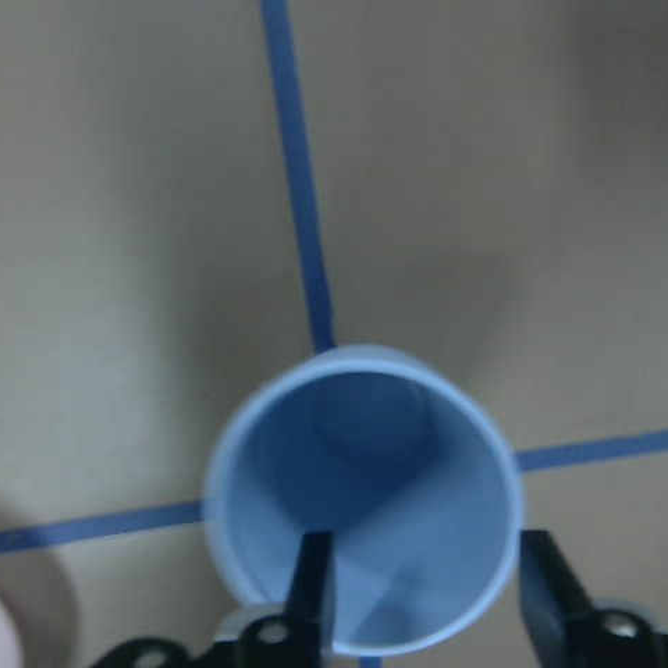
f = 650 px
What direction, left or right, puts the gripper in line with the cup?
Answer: Left, as far as I can tell.
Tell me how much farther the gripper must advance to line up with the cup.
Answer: Approx. 107 mm.
